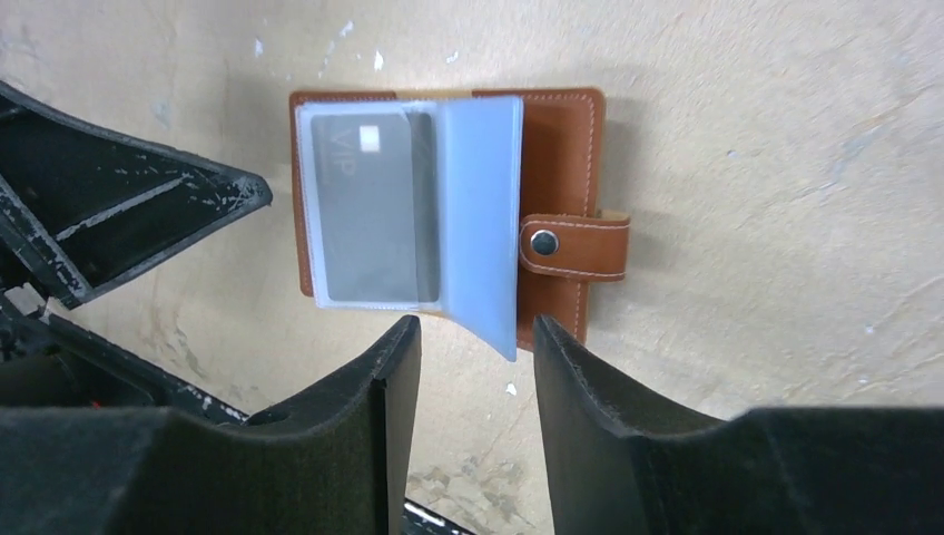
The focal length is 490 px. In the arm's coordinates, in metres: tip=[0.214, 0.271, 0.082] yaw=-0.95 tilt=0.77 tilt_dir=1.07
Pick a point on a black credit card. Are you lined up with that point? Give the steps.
Black credit card: at (373, 211)
Spot straight below the gripper: (505, 303)
Gap right in the image: about -0.076 m
Gap up in the image: about 0.028 m
Image right, in the arm's axes = (cos(yaw), sin(yaw)) = (cos(-0.95), sin(-0.95)) = (0.582, -0.813)
Image up, in the arm's axes = (-sin(yaw), cos(yaw)) = (0.813, 0.582)
Move = gap right * image right + gap up * image up = -0.076 * (0.582, -0.813) + 0.028 * (0.813, 0.582) = (-0.021, 0.078) m
New position = tip + move = (0.214, 0.271) + (-0.021, 0.078) = (0.193, 0.349) m
Length of the move = sqrt((-0.021)^2 + 0.078^2) = 0.081 m
Lined up (within 0.02 m)? 0.081 >= 0.02, so no
